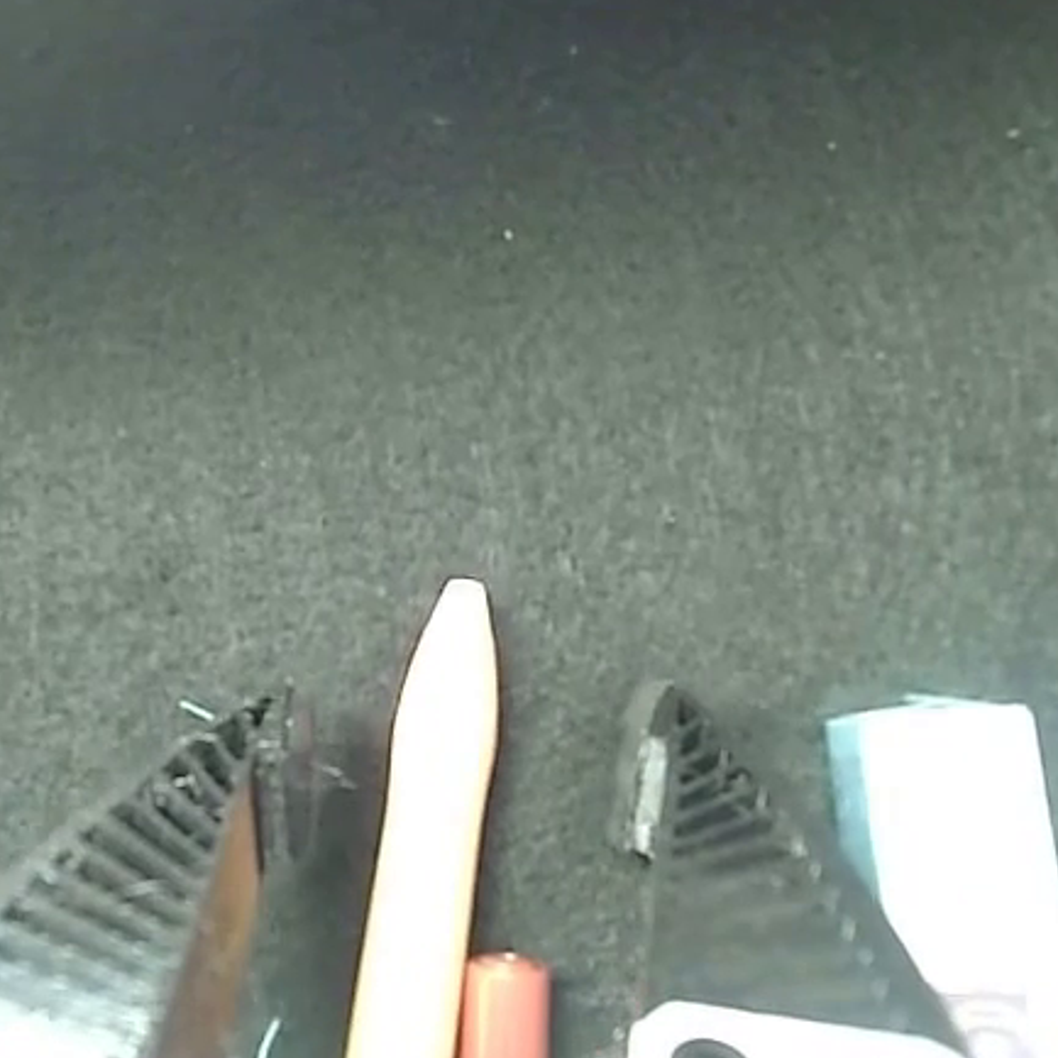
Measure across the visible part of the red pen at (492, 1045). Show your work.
Actual span ≈ 1.0 cm
Endpoints: (459, 1045), (547, 1046)
Span in pixels = √((547 - 459)² + (1046 - 1045)²) = 88 px
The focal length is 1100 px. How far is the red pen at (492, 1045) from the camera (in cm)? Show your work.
Distance from the camera = focal length × actual span / span in pixels = 1100 × 1.0 / 88 = 12.5 cm
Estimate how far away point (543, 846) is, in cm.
13.9
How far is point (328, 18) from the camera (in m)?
0.170
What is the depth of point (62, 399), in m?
0.162
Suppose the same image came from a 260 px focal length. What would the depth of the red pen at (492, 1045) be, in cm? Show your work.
Distance from the camera = focal length × actual span / span in pixels = 260 × 1.0 / 88 = 3.0 cm
